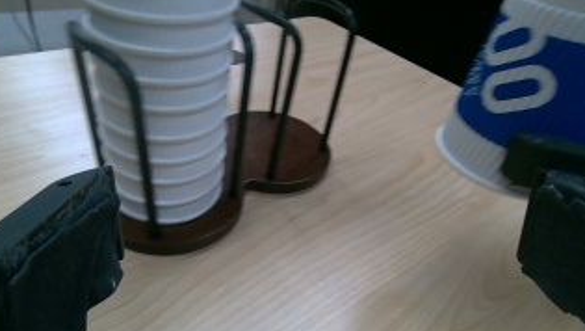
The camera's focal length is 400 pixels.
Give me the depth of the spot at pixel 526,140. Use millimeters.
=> 182 mm.
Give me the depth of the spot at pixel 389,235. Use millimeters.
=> 306 mm.
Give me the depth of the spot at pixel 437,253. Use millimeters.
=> 299 mm.
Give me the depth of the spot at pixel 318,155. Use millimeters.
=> 354 mm.
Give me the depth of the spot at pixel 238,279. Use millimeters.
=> 250 mm.
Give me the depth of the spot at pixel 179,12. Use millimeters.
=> 182 mm.
